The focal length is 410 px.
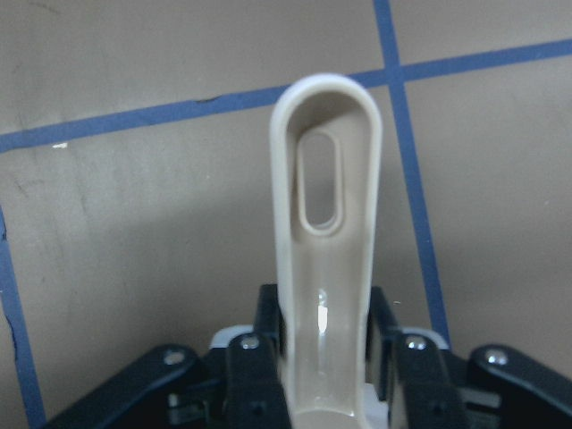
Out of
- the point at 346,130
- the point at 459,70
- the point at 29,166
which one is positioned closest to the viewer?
the point at 346,130

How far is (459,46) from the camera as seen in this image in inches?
9.91

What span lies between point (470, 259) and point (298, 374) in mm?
142

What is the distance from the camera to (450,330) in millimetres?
247

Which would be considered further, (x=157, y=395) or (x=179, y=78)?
(x=179, y=78)

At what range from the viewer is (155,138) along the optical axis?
235 millimetres

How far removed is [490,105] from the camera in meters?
0.253

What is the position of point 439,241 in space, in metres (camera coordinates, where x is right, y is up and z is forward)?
(0.089, -0.017, 0.248)

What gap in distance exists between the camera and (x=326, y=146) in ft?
0.783

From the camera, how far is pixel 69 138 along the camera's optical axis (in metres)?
0.231

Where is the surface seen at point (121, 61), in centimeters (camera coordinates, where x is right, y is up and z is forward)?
(-9.6, 8.7, 23.5)

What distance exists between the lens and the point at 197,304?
23.4cm

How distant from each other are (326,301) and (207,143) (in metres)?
0.125

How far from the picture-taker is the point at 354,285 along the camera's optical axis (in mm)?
151

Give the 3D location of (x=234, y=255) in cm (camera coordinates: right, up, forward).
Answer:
(-3.2, -2.4, 23.7)

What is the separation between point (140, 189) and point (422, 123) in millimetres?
170

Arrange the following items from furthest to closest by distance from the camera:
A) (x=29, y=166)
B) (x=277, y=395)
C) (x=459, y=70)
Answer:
(x=459, y=70)
(x=29, y=166)
(x=277, y=395)

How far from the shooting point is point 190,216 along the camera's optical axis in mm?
236

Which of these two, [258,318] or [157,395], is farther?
[258,318]

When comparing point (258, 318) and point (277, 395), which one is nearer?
point (277, 395)

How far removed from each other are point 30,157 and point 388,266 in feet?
0.696

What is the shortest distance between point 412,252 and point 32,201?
0.218 meters

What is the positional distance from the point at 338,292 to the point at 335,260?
1.2 centimetres
